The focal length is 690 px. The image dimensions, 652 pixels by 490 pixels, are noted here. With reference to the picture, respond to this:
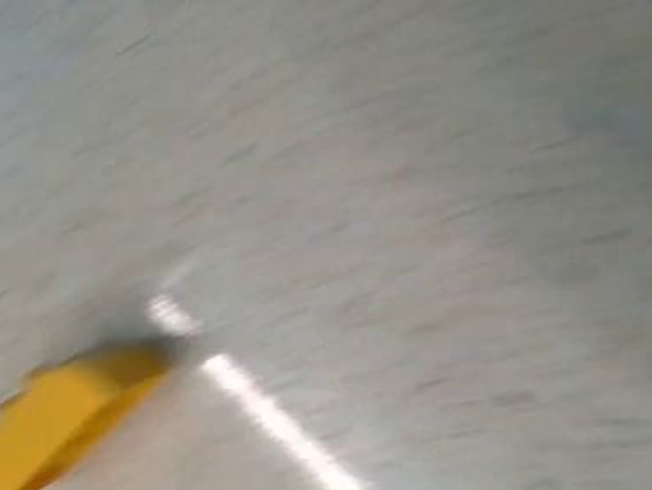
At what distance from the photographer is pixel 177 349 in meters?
0.213

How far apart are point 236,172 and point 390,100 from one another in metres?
0.050

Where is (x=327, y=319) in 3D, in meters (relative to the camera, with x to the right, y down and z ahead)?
(0.001, 0.022, 0.197)

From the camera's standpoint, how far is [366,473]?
0.641 feet

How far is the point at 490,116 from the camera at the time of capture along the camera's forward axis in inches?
7.08

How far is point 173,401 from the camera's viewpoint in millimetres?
215

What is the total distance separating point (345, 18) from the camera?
0.626 ft

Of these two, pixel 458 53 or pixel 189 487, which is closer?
pixel 458 53

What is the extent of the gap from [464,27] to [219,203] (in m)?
0.085

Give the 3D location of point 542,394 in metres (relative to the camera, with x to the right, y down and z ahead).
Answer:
(0.058, 0.040, 0.179)

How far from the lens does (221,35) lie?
7.98 inches

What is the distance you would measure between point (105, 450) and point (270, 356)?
6.9 cm

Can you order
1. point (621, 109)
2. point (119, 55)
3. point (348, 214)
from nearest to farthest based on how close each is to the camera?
point (621, 109), point (348, 214), point (119, 55)

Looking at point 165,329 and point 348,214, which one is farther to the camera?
point 165,329

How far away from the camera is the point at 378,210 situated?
0.190m

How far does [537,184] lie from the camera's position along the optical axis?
17.7cm

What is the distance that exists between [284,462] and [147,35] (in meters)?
0.135

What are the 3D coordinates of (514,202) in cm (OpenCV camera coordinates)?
(4.9, -1.1, 17.9)

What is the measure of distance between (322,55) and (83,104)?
0.263 feet

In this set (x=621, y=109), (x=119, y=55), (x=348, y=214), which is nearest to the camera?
(x=621, y=109)

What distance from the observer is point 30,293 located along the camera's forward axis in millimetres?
230

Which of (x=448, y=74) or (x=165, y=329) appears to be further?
(x=165, y=329)

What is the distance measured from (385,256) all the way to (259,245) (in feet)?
0.125
